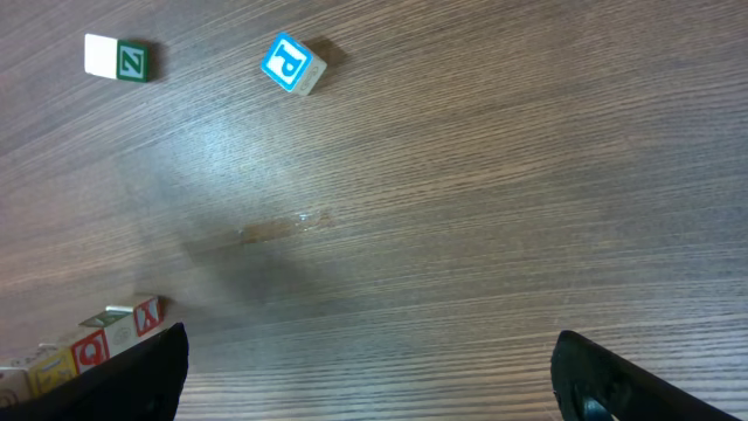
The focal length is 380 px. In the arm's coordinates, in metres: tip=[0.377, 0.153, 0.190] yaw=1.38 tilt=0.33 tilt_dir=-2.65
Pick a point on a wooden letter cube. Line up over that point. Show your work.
Wooden letter cube: pixel (292, 64)
Going straight down, the gripper lands at: (427, 210)
Gap right in the image ~ -0.092 m
Gap up in the image ~ 0.102 m
Image right, in the arm's axes = (cos(yaw), sin(yaw)) = (cos(1.38), sin(1.38)) = (0.190, 0.982)
Image up, in the arm's axes = (-sin(yaw), cos(yaw)) = (-0.982, 0.190)
Move = gap right * image right + gap up * image up = -0.092 * (0.190, 0.982) + 0.102 * (-0.982, 0.190) = (-0.118, -0.071) m
Goal = tip + move = (0.377, 0.153) + (-0.118, -0.071) = (0.259, 0.082) m
Distance to move = sqrt((-0.118)**2 + (-0.071)**2) = 0.138 m
Lined up already (within 0.02 m)? 0.138 >= 0.02, so no
